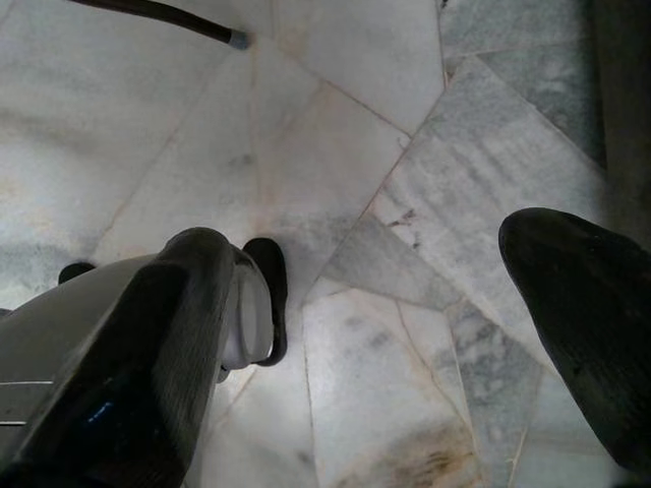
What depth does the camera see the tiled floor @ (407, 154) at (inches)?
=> 24 in
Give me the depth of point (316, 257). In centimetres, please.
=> 62 cm
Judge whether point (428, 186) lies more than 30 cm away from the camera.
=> Yes
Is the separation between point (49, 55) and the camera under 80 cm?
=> Yes
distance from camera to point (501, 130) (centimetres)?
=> 62 cm
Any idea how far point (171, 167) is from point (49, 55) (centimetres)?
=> 25 cm
